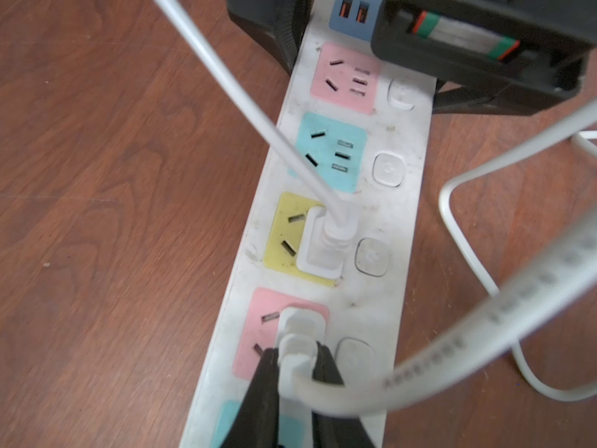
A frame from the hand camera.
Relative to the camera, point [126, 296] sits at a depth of 13.0cm.
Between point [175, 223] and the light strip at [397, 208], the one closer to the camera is the light strip at [397, 208].
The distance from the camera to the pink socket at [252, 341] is 10.4cm.
